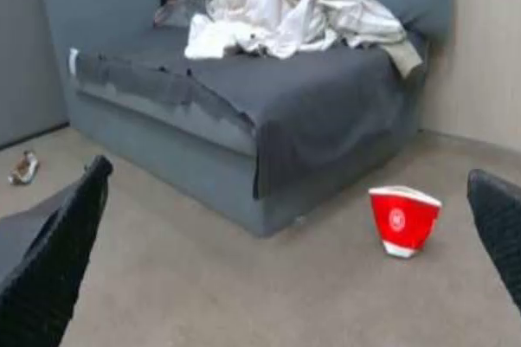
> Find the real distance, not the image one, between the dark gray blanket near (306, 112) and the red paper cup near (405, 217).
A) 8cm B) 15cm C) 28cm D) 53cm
C
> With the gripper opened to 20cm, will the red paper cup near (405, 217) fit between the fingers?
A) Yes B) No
A
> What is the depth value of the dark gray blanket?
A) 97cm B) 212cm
A
